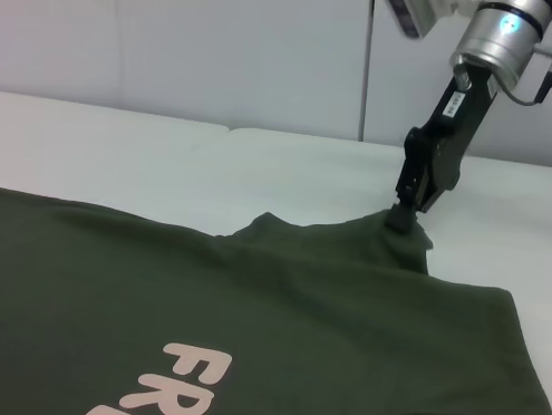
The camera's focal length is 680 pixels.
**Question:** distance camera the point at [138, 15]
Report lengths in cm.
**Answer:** I'd say 93.2 centimeters.

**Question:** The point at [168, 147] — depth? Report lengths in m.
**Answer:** Around 0.825 meters.

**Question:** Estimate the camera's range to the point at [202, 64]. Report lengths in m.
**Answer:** I'd say 0.926 meters.

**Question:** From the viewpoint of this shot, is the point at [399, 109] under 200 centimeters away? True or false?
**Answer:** True

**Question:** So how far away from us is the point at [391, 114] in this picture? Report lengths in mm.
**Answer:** It's about 858 millimeters away.

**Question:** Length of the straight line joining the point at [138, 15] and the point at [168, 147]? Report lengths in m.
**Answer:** About 0.227 meters.

